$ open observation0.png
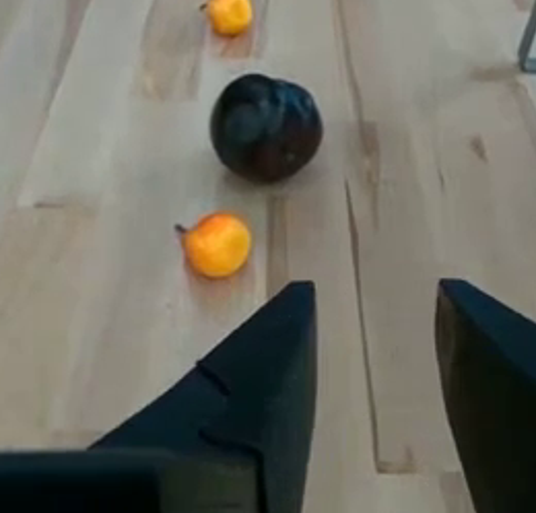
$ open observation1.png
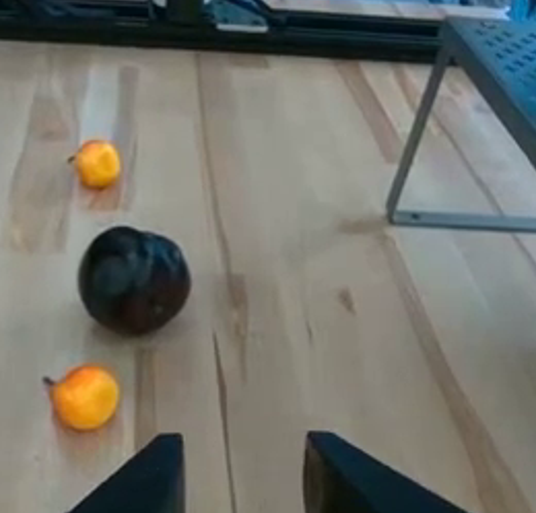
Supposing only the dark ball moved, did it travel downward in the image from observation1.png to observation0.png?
No.
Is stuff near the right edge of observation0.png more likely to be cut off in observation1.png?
No.
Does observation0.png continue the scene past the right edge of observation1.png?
No.
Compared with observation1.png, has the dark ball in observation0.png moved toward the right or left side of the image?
Right.
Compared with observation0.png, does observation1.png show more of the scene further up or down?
Up.
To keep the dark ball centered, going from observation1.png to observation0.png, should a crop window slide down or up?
Up.
